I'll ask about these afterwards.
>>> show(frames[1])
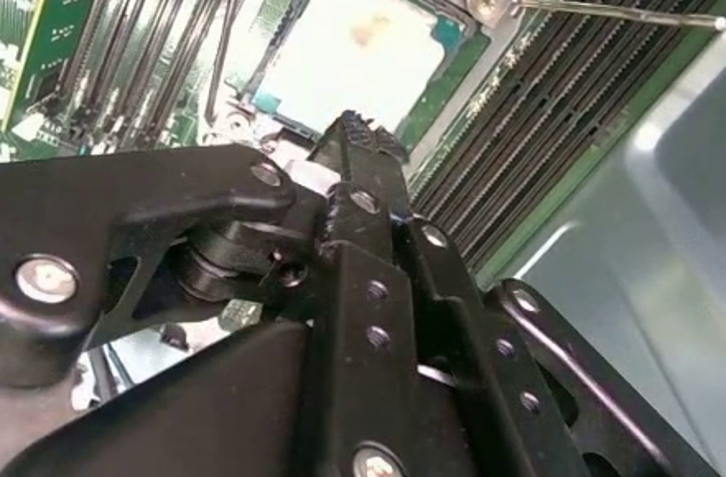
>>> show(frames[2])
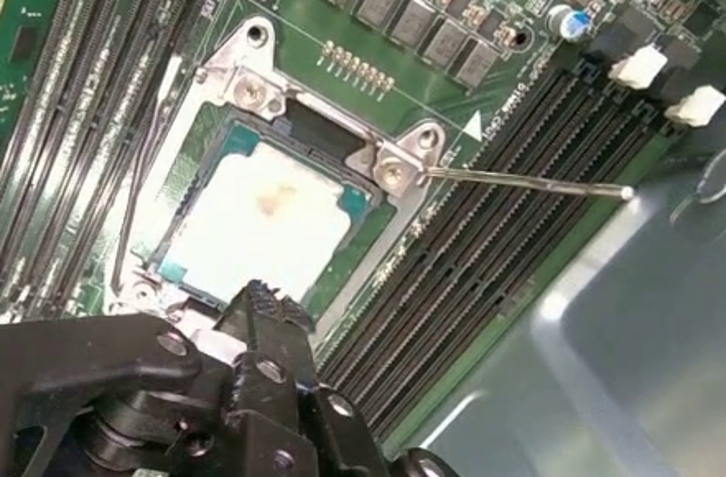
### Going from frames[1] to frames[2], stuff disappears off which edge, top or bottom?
bottom

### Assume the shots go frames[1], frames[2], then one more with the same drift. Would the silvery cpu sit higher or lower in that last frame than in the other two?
lower

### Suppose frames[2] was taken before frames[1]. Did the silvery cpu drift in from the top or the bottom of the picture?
the bottom

